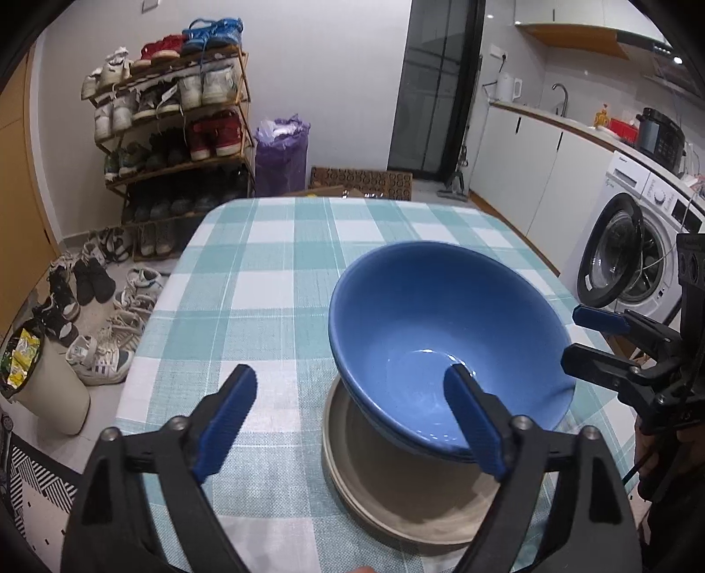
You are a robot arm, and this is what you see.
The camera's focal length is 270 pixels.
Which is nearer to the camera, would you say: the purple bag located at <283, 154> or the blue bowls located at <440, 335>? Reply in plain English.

The blue bowls is closest.

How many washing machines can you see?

There is one washing machine.

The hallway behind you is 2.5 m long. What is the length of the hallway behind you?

2.5 m

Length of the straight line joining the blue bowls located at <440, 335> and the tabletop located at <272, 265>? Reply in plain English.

Roughly 25cm.

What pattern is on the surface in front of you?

It has a checkered pattern in light teal and white.

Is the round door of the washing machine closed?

No, it's open.

